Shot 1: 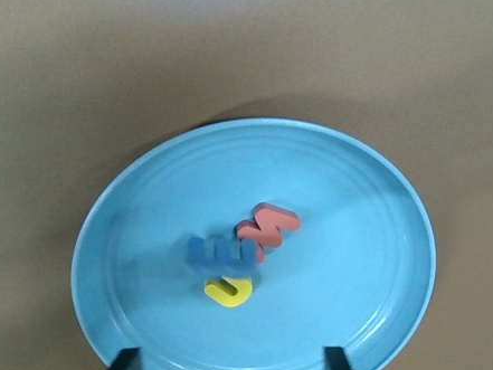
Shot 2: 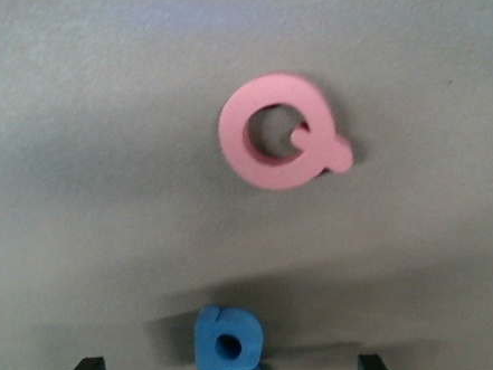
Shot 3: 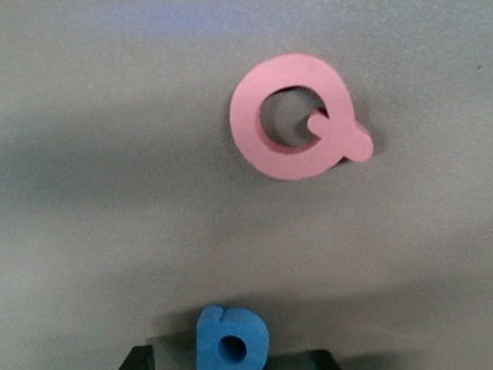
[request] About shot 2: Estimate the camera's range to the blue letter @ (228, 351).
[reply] ~15.3 cm
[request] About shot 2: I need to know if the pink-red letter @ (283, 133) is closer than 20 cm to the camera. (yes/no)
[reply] Yes
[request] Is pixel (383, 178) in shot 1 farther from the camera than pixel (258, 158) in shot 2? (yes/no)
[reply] Yes
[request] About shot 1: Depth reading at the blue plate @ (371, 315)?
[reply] ~26.5 cm
